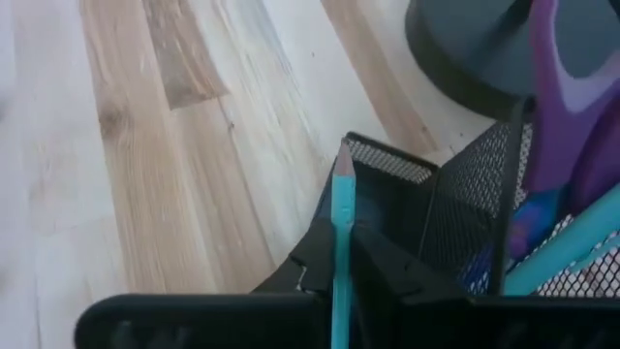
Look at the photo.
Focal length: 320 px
Input: Please determine how far apart the spot at pixel (282, 111) and the spot at pixel (472, 46) are. Report lengths in millimeters.
Output: About 136 mm.
Input: Relative to the camera, is the spot at pixel (319, 236) nearer than the spot at pixel (353, 150)?
Output: Yes.
Input: How far from the camera would you say the spot at pixel (62, 67) is in millimeters?
Output: About 210 mm.
Input: Let me know the depth of the spot at pixel (472, 46). Report lengths in millimeters.
Output: About 211 mm.
